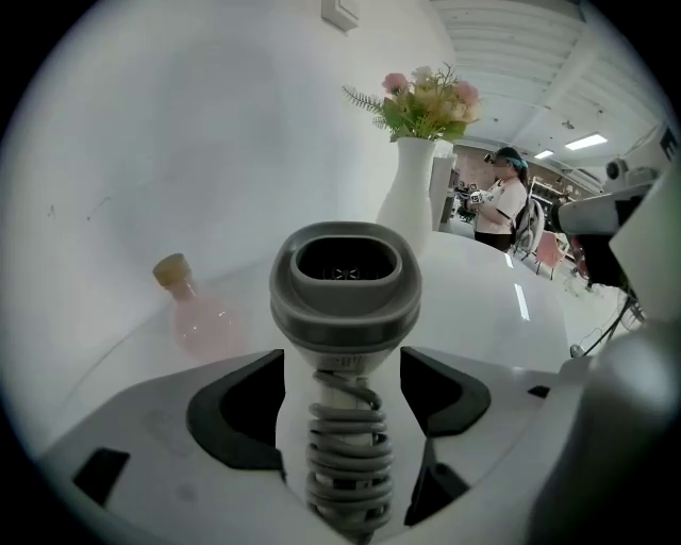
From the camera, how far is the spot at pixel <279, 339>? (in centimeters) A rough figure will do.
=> Roughly 15 cm from the viewpoint.
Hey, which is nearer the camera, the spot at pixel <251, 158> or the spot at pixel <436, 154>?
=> The spot at pixel <251, 158>.
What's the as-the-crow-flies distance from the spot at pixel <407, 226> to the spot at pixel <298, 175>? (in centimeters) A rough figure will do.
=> Straight line: 22 cm.
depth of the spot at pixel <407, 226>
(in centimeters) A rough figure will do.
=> Estimated at 22 cm.
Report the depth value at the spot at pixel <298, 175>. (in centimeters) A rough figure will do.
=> The camera is 28 cm from the spot at pixel <298, 175>.
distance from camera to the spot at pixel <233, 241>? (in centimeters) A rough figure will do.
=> Around 24 cm.
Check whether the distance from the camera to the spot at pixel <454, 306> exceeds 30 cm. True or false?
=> False.
